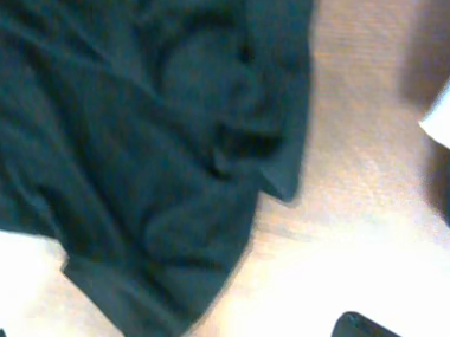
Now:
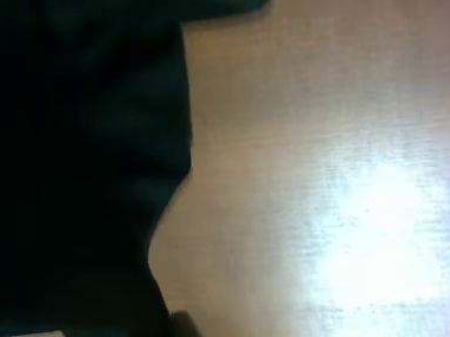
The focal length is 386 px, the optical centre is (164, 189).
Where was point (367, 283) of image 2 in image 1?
out of view
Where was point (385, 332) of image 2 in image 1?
out of view
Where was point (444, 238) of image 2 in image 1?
out of view
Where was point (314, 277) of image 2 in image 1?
out of view
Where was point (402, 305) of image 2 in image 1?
out of view
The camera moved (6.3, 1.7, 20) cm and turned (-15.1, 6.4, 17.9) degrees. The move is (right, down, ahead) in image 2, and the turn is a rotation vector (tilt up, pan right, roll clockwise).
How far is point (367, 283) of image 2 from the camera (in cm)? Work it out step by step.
Same point in image 1: out of view, so can't triangulate
Depth ≈ 23.6 cm
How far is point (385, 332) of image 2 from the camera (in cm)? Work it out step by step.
Same point in image 1: out of view, so can't triangulate
Depth ≈ 25.2 cm
